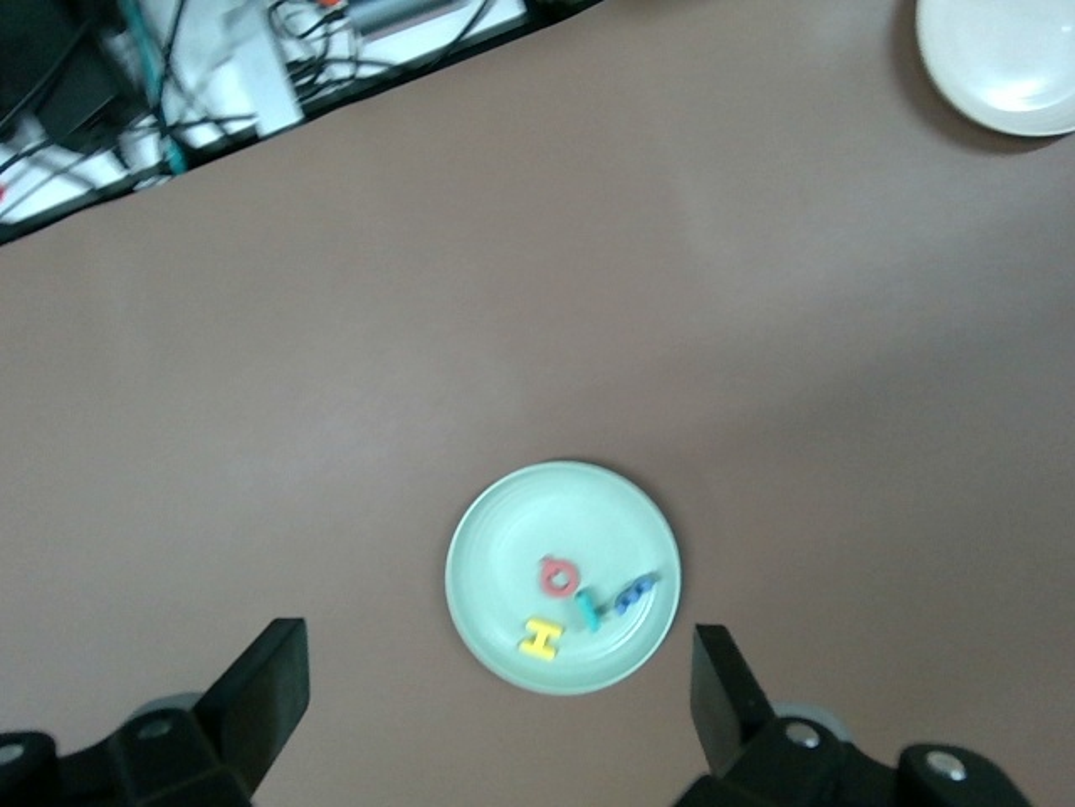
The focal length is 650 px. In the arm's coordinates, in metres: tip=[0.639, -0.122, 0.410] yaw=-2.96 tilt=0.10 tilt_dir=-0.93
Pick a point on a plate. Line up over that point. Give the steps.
Plate: at (558, 528)
Going straight down, the gripper lands at: (554, 483)
Gap right in the image ≈ 0.003 m
Gap up in the image ≈ -0.041 m
Image right, in the arm's axes = (cos(yaw), sin(yaw)) = (cos(-2.96), sin(-2.96)) = (-0.984, -0.181)
Image up, in the arm's axes = (-sin(yaw), cos(yaw)) = (0.181, -0.984)
Move = gap right × image right + gap up × image up = 0.003 × (-0.984, -0.181) + (-0.041) × (0.181, -0.984) = (-0.010, 0.040) m
Target = tip + move = (0.639, -0.122) + (-0.010, 0.040) = (0.629, -0.082) m
Distance to move = √((-0.010)² + 0.040²) = 0.041 m
Lined up before the move (within 0.02 m)? 0.041 ≥ 0.02, so no
